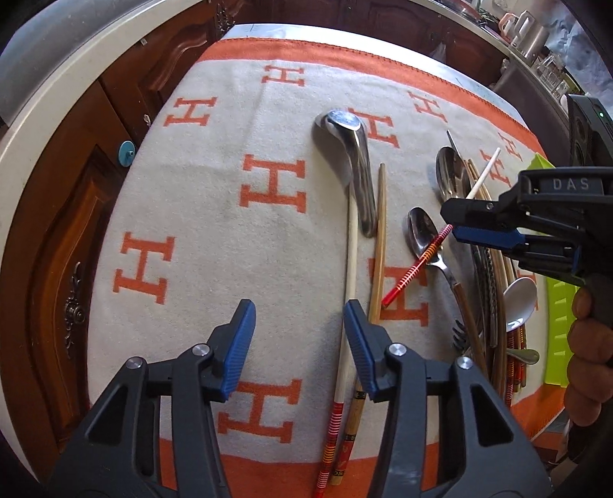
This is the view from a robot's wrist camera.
the camera and the small spoon at (423, 234) less than 79 mm apart?
A: No
B: Yes

A

Which one is farther, camera-wise: the spot at (417, 292) or the spot at (282, 395)?
A: the spot at (417, 292)
B: the spot at (282, 395)

A

Please estimate how far the steel ladle spoon at (354, 169) lies from the brown chopstick at (379, 238).
A: 12 mm
B: 102 mm
C: 51 mm
D: 25 mm

C

How far do you reckon the long cream chopstick at (351, 268) is from the small spoon at (423, 234)?
A: 99 mm
B: 159 mm
C: 62 mm
D: 255 mm

C

From the camera, how far is the brown chopstick at (379, 238)?
A: 101 mm
B: 67 mm
C: 153 mm

C

For the steel ladle spoon at (354, 169) and the spot at (474, 218), whose distance to the camera is larger?
A: the steel ladle spoon at (354, 169)
B: the spot at (474, 218)

A

